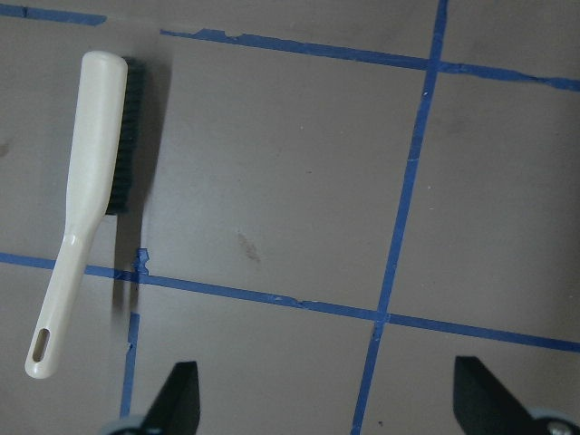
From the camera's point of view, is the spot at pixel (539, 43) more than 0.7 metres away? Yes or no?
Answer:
No.
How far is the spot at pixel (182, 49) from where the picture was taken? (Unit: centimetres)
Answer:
38.9
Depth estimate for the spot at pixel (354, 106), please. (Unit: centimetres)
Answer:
38.7
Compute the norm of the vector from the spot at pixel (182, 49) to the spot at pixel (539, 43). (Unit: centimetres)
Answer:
31.9
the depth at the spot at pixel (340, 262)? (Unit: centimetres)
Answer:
41.1
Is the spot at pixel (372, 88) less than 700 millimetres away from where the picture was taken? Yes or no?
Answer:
Yes.
